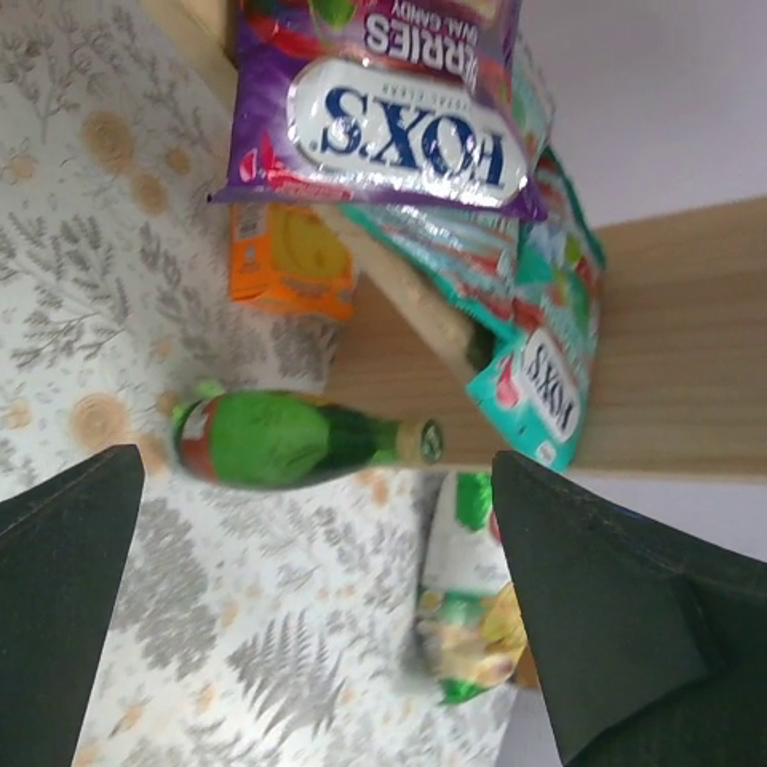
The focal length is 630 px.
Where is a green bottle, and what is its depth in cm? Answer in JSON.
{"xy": [262, 440], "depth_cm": 38.1}
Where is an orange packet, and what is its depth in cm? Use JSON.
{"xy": [291, 267], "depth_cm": 47.7}
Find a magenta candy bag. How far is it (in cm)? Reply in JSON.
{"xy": [373, 99], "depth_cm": 19.4}
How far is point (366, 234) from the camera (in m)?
0.249
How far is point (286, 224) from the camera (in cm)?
47.6
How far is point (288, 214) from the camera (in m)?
0.477
